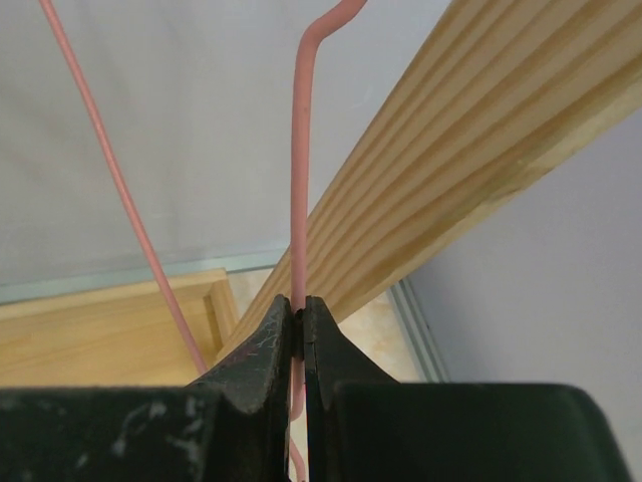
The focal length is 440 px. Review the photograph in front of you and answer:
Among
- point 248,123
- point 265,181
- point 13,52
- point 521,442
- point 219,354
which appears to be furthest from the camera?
point 265,181

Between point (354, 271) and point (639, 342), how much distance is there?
375 mm

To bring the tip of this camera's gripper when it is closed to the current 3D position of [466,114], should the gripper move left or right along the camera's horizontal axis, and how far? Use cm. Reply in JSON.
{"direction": "right", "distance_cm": 4.2}

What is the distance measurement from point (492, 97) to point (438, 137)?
1.9 cm

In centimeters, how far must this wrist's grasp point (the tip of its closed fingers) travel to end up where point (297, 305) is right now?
1.7

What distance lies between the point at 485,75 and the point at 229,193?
1.348 ft

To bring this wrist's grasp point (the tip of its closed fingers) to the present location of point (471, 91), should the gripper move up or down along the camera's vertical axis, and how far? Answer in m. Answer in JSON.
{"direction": "up", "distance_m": 0.058}

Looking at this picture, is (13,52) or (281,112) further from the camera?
(281,112)

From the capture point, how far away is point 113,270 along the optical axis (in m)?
0.53

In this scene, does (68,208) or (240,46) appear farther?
(68,208)

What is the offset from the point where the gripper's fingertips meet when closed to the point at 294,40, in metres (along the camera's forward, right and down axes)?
(0.187, -0.014, -0.177)

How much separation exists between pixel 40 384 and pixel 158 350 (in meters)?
0.12

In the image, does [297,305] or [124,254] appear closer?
[297,305]

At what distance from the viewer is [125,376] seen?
0.46 meters

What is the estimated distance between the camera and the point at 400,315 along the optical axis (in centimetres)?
63.4

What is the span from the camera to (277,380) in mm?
78

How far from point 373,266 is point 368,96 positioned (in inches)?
11.55

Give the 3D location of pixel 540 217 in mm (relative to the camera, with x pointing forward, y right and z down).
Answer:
(478, 241, -26)

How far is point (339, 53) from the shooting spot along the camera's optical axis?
359 mm

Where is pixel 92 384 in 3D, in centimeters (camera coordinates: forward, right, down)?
(44.9, -24.1, 15.1)

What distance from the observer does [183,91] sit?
0.34 metres

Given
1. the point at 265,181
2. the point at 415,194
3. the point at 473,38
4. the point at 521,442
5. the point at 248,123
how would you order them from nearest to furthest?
the point at 521,442 → the point at 473,38 → the point at 415,194 → the point at 248,123 → the point at 265,181

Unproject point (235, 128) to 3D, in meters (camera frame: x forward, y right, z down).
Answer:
(0.399, -0.079, -0.104)

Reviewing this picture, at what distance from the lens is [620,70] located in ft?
0.26

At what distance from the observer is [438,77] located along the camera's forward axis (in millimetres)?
115

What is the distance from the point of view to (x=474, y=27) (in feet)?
0.34

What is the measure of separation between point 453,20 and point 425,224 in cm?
5.4
